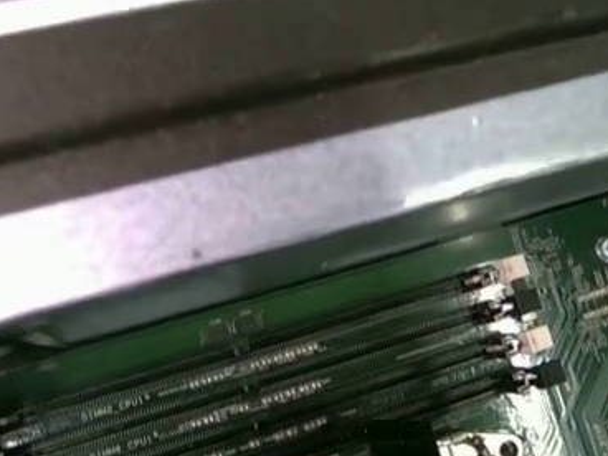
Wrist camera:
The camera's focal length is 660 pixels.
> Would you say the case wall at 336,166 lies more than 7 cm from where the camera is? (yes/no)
No.
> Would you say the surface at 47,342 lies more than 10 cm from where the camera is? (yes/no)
Yes.
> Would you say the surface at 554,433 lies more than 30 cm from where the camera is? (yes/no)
No.
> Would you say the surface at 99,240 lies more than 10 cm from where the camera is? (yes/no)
No.
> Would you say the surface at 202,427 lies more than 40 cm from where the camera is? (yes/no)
No.
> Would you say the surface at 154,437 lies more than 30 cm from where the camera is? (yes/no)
No.
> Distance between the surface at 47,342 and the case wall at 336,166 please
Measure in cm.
Around 15.8 cm.
